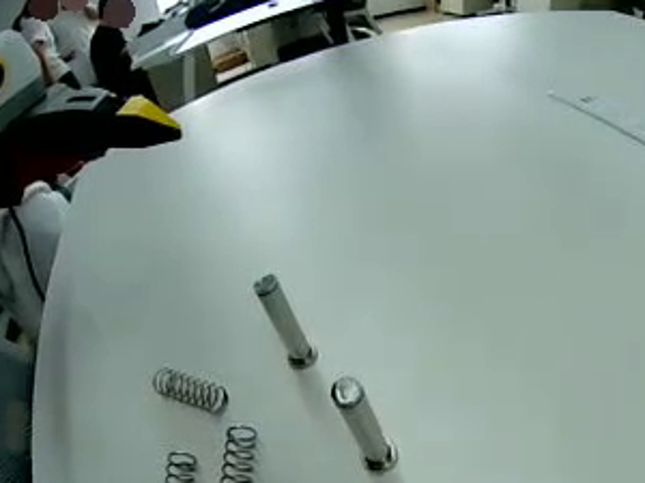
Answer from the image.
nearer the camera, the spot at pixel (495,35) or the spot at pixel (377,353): The spot at pixel (377,353).
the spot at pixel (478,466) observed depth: 17 cm.
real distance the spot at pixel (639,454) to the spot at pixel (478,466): 8 cm.
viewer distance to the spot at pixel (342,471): 19 cm.
